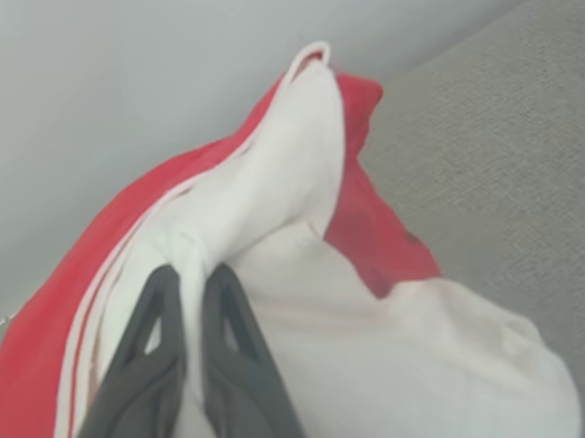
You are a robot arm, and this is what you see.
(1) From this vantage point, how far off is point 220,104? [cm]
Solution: about 50.2cm
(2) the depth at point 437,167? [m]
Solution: about 0.389m
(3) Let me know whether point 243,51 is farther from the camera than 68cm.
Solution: no
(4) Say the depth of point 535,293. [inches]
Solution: about 12.7in
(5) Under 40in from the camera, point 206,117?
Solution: yes
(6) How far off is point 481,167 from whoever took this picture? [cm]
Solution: about 38.4cm
